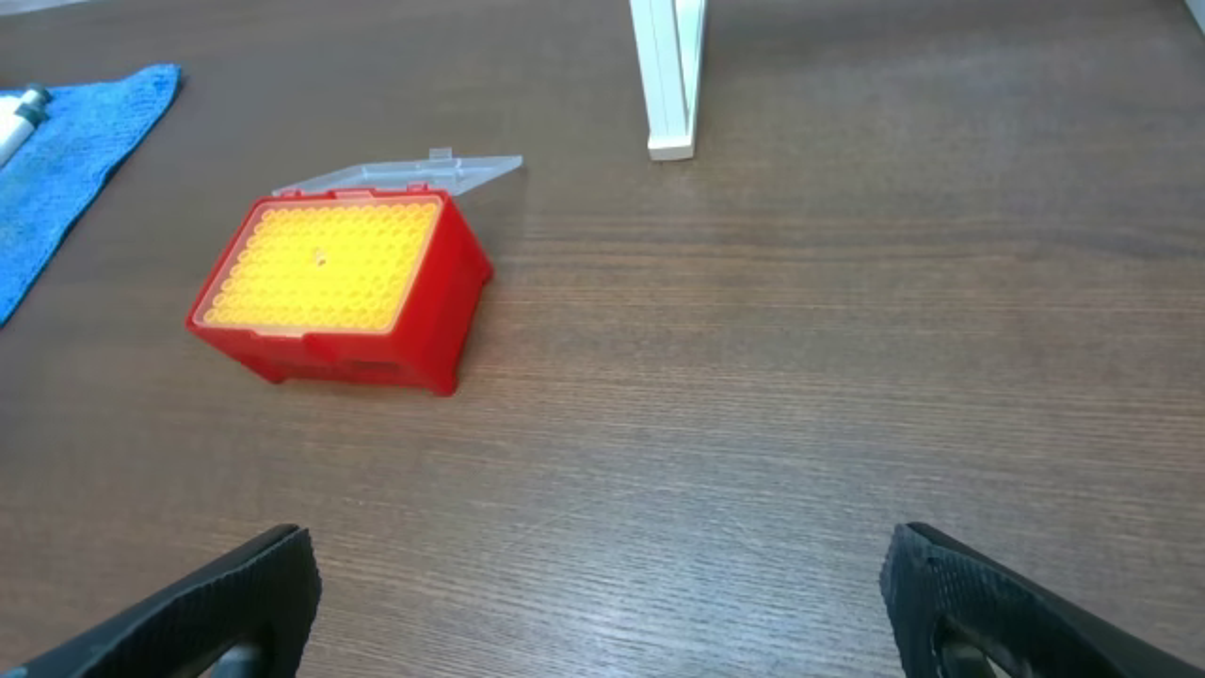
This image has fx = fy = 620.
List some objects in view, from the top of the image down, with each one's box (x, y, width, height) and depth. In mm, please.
- white plastic bar: [631, 0, 75, 160], 309 mm
- blue towel: [0, 64, 181, 262], 520 mm
- red pipette tip box: [186, 186, 307, 210], 286 mm

